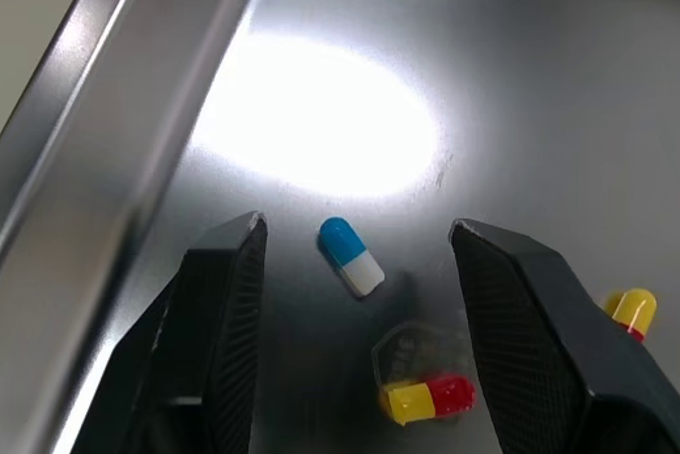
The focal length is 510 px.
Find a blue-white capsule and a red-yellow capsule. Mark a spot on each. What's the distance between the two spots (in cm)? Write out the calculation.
Blue-white capsule: at (348, 251), depth ≈ 11.8 cm
Red-yellow capsule: at (632, 306), depth ≈ 12.4 cm
Offset across the image ≈ 7.1 cm
Depth offset = 12.4 - 11.8 = 0.6 cm
Distance = sqrt(offset across the image^2 + depth offset^2) = sqrt(7.1^2 + 0.6^2) = 7.1 cm
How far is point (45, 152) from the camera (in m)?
0.102
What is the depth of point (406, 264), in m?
0.124
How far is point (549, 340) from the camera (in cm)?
6.4
